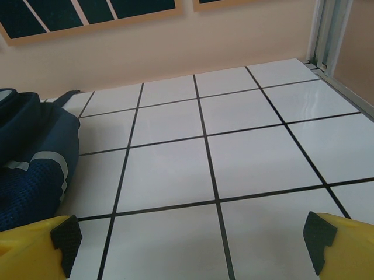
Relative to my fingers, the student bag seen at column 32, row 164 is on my left.
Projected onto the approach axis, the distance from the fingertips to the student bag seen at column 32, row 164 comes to 95 mm.
